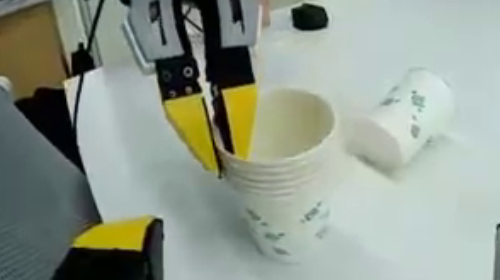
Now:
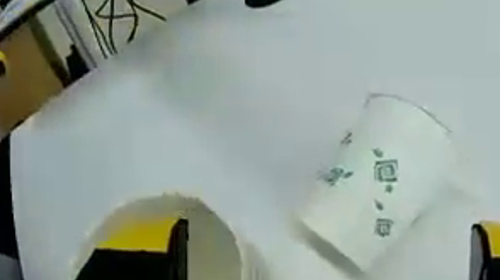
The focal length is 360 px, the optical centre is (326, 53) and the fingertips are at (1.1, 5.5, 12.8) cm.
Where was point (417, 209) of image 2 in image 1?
[431, 134]
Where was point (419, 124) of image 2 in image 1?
[438, 85]
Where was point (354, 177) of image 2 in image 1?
[400, 102]
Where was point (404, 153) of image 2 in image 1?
[429, 95]
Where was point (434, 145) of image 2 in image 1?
[445, 97]
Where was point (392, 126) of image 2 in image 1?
[424, 82]
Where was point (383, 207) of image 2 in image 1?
[416, 119]
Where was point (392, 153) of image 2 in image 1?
[422, 93]
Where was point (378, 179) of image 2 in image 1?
[413, 104]
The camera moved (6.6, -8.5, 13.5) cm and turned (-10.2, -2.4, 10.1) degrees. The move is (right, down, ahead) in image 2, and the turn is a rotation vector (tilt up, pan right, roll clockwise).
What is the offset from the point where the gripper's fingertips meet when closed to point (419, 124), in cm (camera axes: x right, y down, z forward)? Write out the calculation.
In image 1: (438, 85)
Lens distortion: small
Corrected for the turn = (438, 85) rotated by (10.2, 2.4, -10.1) degrees = (454, -1)
Parallax in y = -1 - 124 = -125 px
Pixels from centre = -1 - 53 = -54 px
Depth = (focal length * move down - pixels from centre * move ahead) / parallax = (360 * (-8.5) - (-54) * 13.5) / (-125) = (-3060 - (-729)) / (-125) = -2331 / (-125) = 18.6 cm
Right of the camera ≈ 5.0 cm
Down from the camera ≈ 3.9 cm
From the fingertips = (right, down, depth) - fingertips = (5.0, 3.9, 18.6) - (1.1, 5.5, 12.8) = (3.9, -1.6, 5.8) cm
Between the fingers? no
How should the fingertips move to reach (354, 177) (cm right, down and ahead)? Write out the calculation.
In image 1: (400, 102)
Lens distortion: small
Corrected for the turn = (400, 102) rotated by (10.2, 2.4, -10.1) degrees = (417, 23)
Parallax in y = 23 - 177 = -154 px
Pixels from centre = 23 - 53 = -30 px
Depth = (focal length * move down - pixels from centre * move ahead) / parallax = (360 * (-8.5) - (-30) * 13.5) / (-154) = (-3060 - (-405)) / (-154) = -2655 / (-154) = 17.2 cm
Right of the camera ≈ 1.4 cm
Down from the camera ≈ 6.3 cm
From the fingertips = (right, down, depth) - fingertips = (1.4, 6.3, 17.2) - (1.1, 5.5, 12.8) = (0.3, 0.8, 4.4) cm
Between the fingers? no
